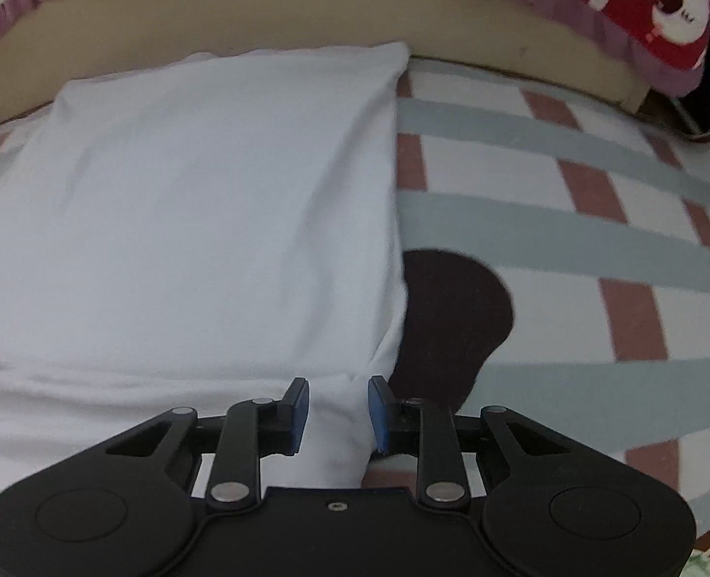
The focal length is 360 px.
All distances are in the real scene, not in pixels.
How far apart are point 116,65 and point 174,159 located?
0.273 metres

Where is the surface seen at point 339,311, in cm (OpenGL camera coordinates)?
(-0.9, -1.3, -20.7)

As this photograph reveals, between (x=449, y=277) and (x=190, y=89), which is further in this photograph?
(x=190, y=89)

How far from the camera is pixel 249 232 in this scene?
232 millimetres

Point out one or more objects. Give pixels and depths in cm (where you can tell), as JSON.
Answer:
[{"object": "tan headboard panel", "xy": [225, 17], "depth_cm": 31.4}, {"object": "purple-trimmed quilt", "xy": [586, 11]}]

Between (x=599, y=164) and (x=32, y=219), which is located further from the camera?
(x=599, y=164)

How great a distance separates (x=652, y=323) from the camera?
0.727 feet

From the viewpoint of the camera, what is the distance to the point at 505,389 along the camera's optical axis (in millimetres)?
197

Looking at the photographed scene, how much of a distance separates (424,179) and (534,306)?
4.88 inches

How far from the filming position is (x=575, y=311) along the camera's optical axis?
0.733ft

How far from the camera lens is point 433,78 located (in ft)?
1.119

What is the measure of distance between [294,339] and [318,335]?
1.4 centimetres

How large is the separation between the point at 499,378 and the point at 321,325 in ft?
0.362

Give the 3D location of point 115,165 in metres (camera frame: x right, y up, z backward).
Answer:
(-0.215, 0.115, -0.265)

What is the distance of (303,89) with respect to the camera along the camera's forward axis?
11.87 inches

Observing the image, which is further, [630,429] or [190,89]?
[190,89]

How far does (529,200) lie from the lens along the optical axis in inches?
10.47

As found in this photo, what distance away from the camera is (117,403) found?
0.175 metres
